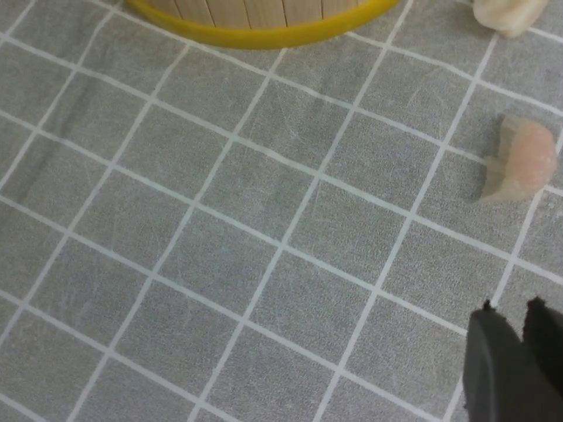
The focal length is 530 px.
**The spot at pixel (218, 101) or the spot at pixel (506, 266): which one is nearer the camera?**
Of the spot at pixel (506, 266) and the spot at pixel (218, 101), the one nearer the lens is the spot at pixel (506, 266).

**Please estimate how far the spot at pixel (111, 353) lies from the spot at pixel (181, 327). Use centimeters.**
The distance from the spot at pixel (111, 353) to the spot at pixel (181, 327) is 3.4 cm.

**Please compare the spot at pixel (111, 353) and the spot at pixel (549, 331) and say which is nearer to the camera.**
Of the spot at pixel (111, 353) and the spot at pixel (549, 331), the lower depth value goes to the spot at pixel (549, 331).

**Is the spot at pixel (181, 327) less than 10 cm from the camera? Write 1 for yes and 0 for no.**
0

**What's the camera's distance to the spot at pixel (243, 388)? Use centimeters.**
The photo places the spot at pixel (243, 388) at a depth of 23.5 cm.

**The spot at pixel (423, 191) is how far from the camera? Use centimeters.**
Measured from the camera, the spot at pixel (423, 191) is 25.4 cm away.

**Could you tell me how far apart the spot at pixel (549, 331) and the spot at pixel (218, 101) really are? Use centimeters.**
The straight-line distance between the spot at pixel (549, 331) and the spot at pixel (218, 101) is 22.0 cm.

